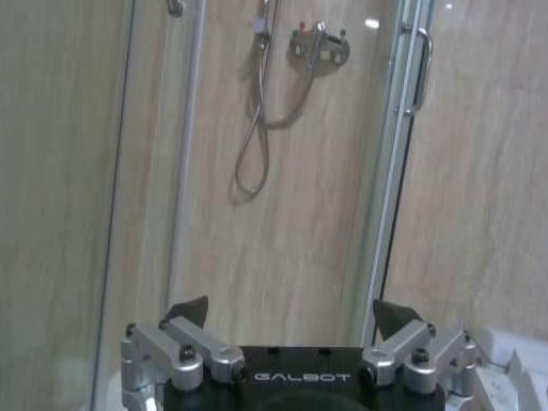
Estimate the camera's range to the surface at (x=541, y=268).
about 4.0 feet

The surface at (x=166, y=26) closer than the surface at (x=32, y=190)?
no

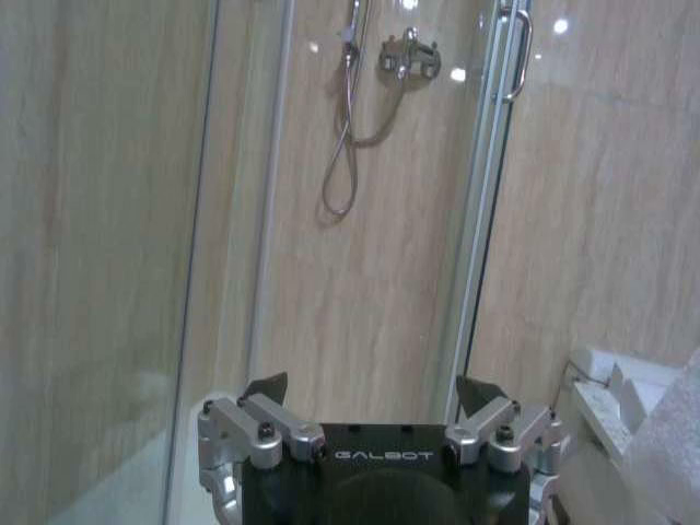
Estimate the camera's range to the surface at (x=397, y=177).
about 4.2 feet

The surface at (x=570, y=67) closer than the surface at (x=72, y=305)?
no

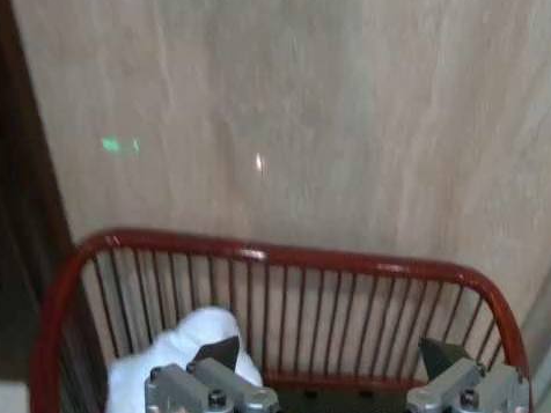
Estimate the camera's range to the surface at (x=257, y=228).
about 1.5 feet

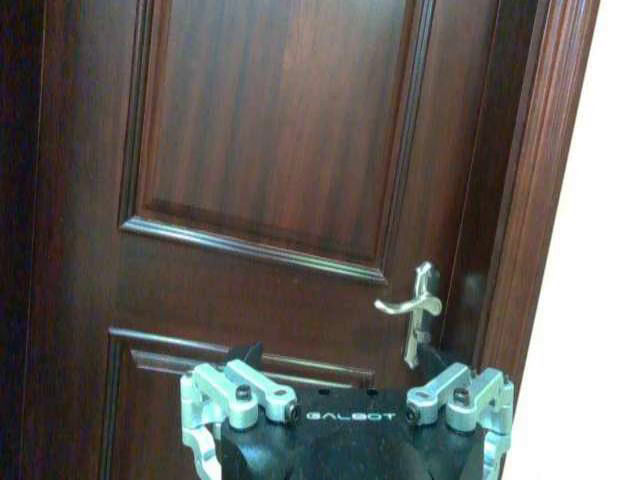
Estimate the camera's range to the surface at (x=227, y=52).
about 1.7 feet

